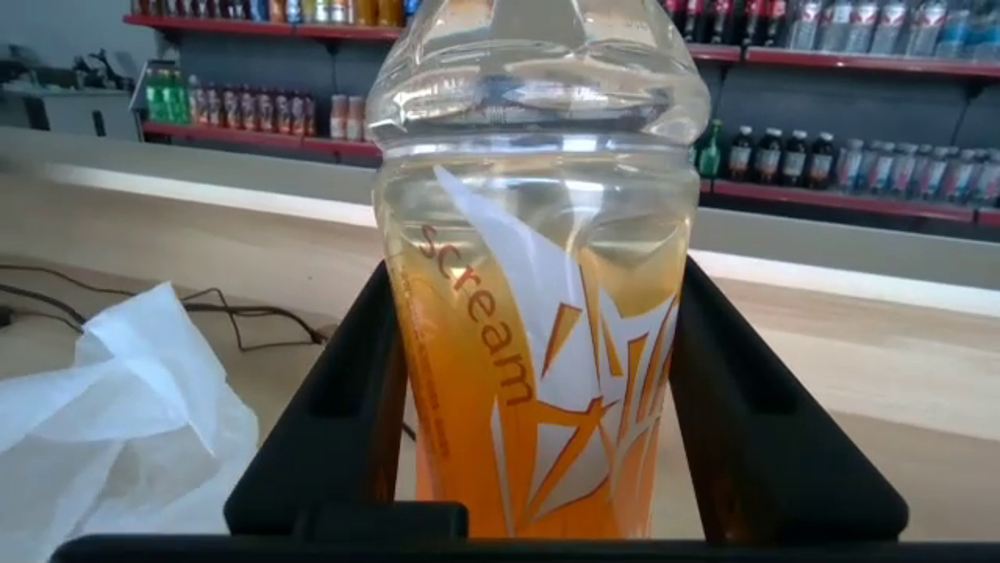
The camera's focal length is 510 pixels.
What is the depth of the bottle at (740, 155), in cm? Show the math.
Actual span ≈ 18.2 cm
Edges: (737, 180), (744, 126)
Apparent span = √((744 − 737)² + (180 − 126)²) = 54 px
Distance = focal length × actual span / apparent span = 510 × 18.2 / 54 = 171.9 cm
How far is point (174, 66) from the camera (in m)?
1.938
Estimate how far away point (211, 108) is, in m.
1.926
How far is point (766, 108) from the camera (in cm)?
175.8
